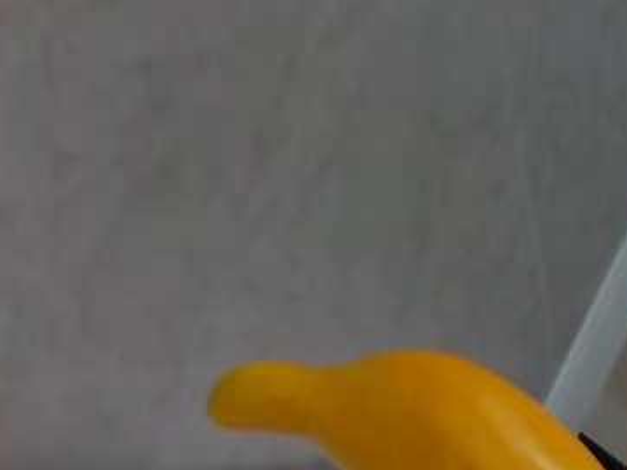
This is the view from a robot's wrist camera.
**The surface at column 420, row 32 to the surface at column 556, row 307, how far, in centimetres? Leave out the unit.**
31.0

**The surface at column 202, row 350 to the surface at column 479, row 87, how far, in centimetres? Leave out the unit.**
22.6

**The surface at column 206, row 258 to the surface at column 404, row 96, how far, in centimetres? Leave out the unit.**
14.5

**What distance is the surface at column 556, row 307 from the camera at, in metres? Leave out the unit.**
0.809

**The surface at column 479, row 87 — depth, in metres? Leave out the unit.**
0.633

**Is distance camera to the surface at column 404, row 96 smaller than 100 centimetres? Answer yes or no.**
yes

